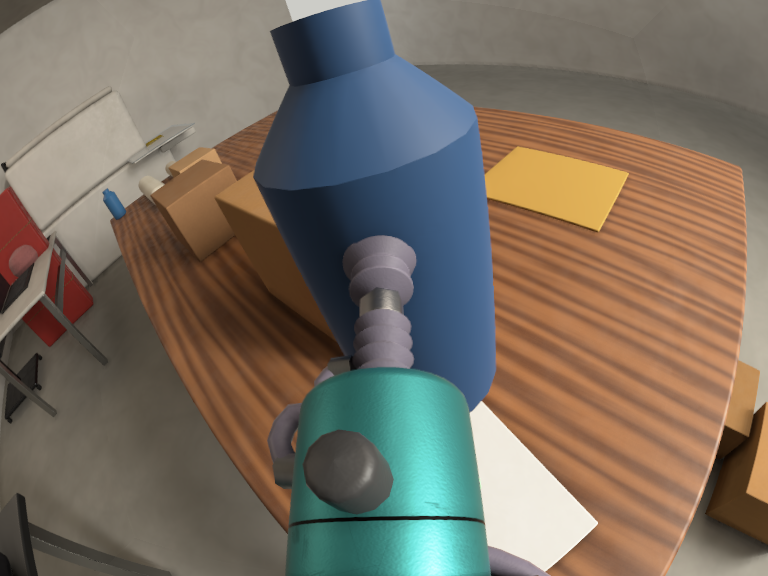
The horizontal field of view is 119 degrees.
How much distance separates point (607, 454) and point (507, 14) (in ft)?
20.005

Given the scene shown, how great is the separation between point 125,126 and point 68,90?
126.9 centimetres

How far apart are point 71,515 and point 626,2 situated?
7.213m

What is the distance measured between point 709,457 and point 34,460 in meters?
3.413

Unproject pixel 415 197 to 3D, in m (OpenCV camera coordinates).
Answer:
(0.010, -0.027, 0.110)

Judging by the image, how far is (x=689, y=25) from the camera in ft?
8.520

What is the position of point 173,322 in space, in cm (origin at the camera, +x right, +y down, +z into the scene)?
(-52.9, 8.7, 82.3)

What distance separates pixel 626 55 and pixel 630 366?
17.565ft

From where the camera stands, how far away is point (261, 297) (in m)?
0.799

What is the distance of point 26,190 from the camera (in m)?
2.382

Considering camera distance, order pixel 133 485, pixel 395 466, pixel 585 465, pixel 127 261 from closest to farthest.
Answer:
pixel 395 466
pixel 585 465
pixel 127 261
pixel 133 485

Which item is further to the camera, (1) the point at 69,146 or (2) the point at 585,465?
(1) the point at 69,146

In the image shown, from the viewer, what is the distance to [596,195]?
0.758m

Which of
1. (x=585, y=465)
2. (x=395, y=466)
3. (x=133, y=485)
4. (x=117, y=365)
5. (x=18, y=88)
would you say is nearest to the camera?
(x=395, y=466)

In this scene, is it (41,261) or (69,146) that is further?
(69,146)

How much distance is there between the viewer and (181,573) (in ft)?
3.480

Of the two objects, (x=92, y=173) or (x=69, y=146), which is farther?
(x=92, y=173)

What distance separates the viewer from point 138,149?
10.420 feet

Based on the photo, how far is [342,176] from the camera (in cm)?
10.3

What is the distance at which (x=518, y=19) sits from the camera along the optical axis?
4.277 metres

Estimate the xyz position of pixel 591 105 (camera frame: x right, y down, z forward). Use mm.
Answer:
(2257, -1985, 3242)

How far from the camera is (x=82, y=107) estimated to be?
8.371 feet

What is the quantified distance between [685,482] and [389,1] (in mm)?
7597
